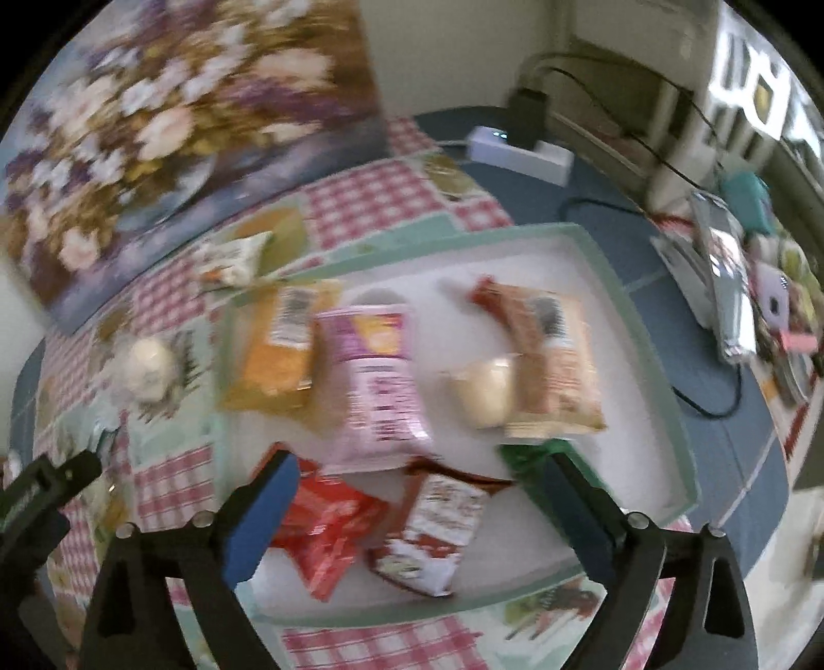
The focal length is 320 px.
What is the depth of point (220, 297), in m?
0.254
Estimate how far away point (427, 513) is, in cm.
14.8
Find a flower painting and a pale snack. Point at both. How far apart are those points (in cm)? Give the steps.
Flower painting: at (207, 131), depth: about 21.6 cm
Pale snack: at (370, 405), depth: about 16.1 cm
Offset in the image plane: about 34.1 cm
Depth offset = 21.6 - 16.1 = 5.5 cm
Straight-line distance = sqrt(offset in the image plane^2 + depth offset^2) = sqrt(34.1^2 + 5.5^2) = 34.5 cm
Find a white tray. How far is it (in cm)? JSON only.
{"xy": [516, 554], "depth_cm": 15.5}
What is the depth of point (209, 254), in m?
0.254
